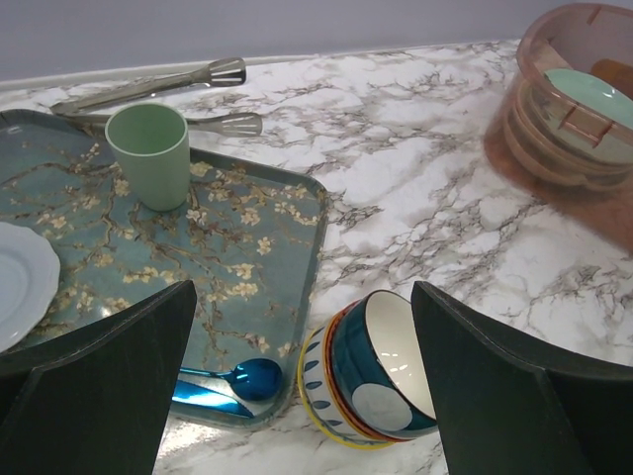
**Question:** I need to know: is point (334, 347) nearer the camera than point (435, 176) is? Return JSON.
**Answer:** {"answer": true}

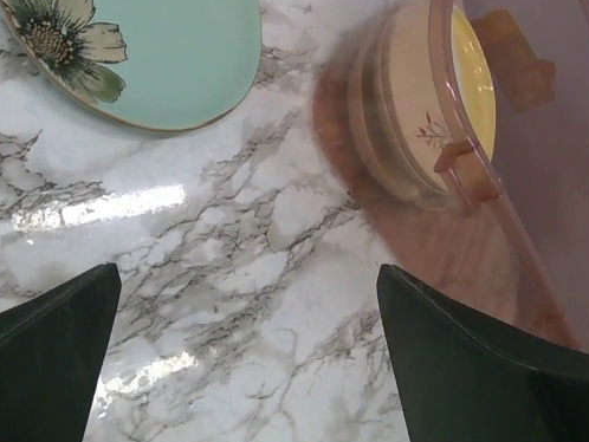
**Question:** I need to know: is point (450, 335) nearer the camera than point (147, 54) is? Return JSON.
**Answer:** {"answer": true}

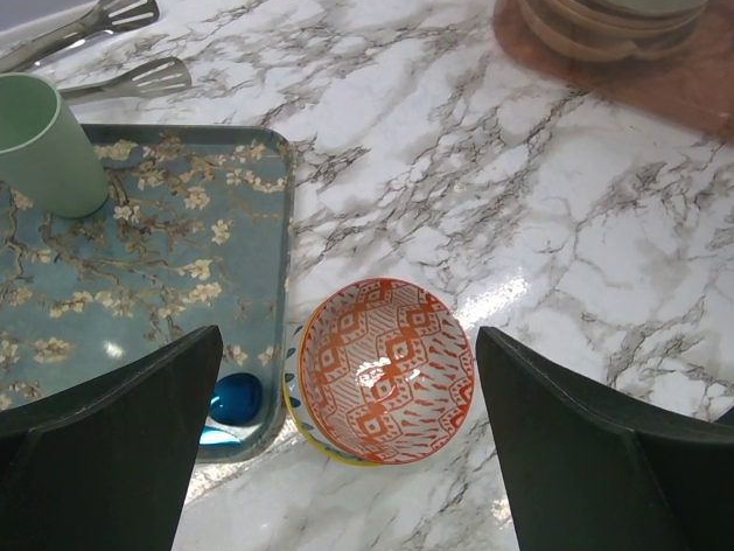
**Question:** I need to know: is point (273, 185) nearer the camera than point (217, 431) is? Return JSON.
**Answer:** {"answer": false}

